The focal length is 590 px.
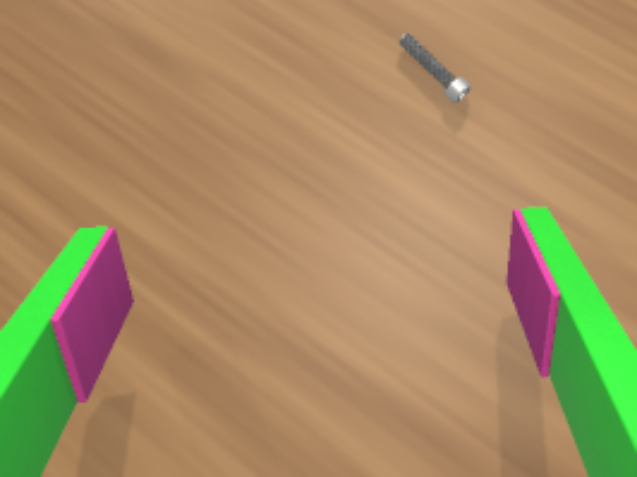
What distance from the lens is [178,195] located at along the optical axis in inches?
6.11

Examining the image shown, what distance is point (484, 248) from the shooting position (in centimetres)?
14.0

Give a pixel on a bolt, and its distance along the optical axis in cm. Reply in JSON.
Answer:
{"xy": [437, 70], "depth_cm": 14.1}

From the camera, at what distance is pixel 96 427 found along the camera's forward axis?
0.154 metres

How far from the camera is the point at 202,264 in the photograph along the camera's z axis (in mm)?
152

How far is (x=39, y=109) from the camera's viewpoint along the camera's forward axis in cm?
16.4

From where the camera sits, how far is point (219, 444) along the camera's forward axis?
0.486ft
